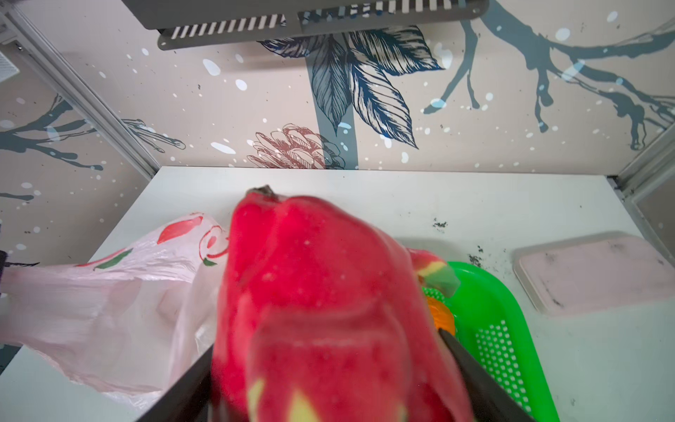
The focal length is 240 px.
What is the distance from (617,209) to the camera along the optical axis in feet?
1.457

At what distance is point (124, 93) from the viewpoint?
56.1 cm

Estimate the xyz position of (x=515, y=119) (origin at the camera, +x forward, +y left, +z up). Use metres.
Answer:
(0.460, -0.349, 0.161)

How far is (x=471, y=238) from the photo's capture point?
45.1 centimetres

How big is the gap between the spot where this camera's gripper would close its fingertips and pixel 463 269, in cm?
29.0

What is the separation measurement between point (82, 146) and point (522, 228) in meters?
1.003

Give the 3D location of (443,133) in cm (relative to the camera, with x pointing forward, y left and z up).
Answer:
(50.9, -23.1, 15.0)

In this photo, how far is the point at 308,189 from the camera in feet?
1.907

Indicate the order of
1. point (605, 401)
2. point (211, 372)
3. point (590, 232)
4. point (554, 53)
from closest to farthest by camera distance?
point (211, 372) → point (605, 401) → point (554, 53) → point (590, 232)

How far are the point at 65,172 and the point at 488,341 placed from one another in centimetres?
90.5

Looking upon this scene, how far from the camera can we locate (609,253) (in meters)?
0.372

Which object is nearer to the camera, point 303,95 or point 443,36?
point 443,36

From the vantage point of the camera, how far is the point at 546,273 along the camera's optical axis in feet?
1.208

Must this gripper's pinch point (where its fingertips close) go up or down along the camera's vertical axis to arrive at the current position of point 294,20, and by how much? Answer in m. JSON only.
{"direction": "up", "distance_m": 0.240}

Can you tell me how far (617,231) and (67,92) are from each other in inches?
45.48

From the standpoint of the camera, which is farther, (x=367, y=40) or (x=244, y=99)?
(x=244, y=99)

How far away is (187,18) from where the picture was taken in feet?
0.882

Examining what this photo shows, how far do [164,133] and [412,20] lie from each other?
667 mm

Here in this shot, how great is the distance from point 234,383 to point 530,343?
334mm

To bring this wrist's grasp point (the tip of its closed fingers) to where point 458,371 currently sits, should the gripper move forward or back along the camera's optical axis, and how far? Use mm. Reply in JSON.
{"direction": "back", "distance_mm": 20}

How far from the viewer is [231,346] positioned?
2.64 inches

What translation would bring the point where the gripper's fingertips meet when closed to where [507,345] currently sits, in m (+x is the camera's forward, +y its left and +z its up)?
(0.191, -0.207, -0.105)

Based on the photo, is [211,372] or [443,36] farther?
[443,36]

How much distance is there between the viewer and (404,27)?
1.263 feet

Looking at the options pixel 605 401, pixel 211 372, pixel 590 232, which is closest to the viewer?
pixel 211 372

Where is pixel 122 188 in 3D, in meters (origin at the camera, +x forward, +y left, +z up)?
(0.671, 0.609, 0.051)

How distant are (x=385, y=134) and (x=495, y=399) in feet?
1.699
